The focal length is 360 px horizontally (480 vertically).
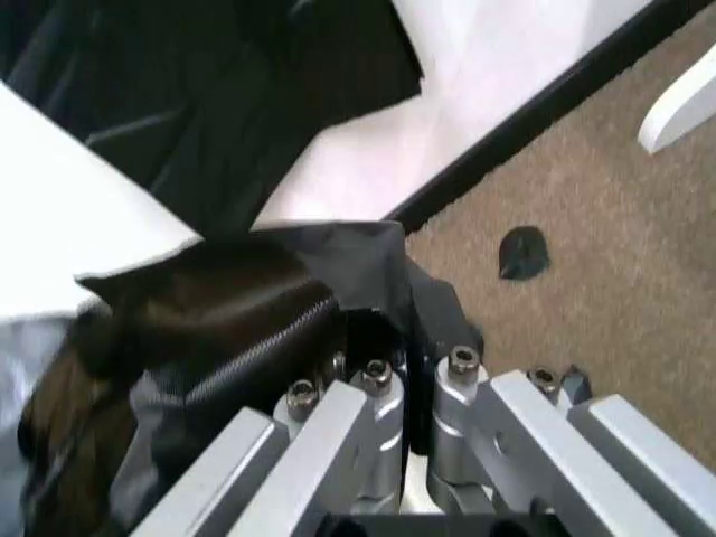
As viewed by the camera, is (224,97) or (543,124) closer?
(224,97)

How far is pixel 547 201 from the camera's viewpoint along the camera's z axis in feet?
1.580

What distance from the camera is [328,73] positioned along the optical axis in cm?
36.9

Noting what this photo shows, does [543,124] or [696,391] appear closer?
[696,391]

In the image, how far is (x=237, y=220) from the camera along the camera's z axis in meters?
0.445

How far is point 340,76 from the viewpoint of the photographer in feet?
1.217

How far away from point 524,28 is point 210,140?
0.374m

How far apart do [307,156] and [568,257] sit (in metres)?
0.339

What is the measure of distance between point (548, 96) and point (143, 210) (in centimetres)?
54.2

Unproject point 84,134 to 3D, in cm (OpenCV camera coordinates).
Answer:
(-25.2, -9.5, 33.4)

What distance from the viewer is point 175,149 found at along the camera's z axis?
1.226 feet

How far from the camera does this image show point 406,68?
36.3cm

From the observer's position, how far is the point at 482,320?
0.478 m

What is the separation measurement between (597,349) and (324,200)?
0.359 m

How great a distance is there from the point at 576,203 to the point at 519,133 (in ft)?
0.352

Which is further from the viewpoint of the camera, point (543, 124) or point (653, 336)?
point (543, 124)

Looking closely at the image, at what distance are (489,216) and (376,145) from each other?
18.2cm

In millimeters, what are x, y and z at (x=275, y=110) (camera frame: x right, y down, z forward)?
(-86, -131, 392)

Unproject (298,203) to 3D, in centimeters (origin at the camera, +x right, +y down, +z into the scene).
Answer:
(-7.9, -7.1, 50.5)

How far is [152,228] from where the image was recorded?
475 millimetres

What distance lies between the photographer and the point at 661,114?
0.408m
